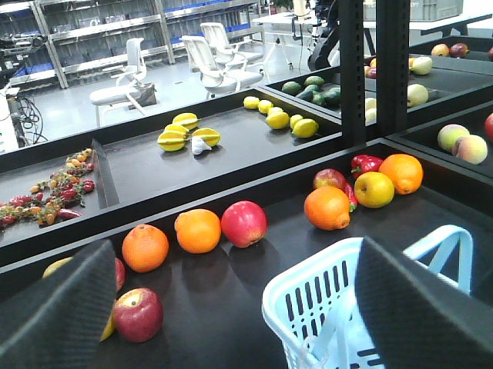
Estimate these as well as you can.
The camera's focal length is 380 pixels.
Input: The bright pink-red apple seen at (243, 221) less wide than 19 cm? (Y/N)
Output: Y
Input: What is the direct line distance between the bright pink-red apple seen at (243, 221) and the orange seen at (146, 245)?
Output: 19.4 cm
Input: In terms of depth, which comes first from the camera: the pale blue-white slotted plastic basket seen at (310, 310) or the bright pink-red apple seen at (243, 221)?
Output: the pale blue-white slotted plastic basket
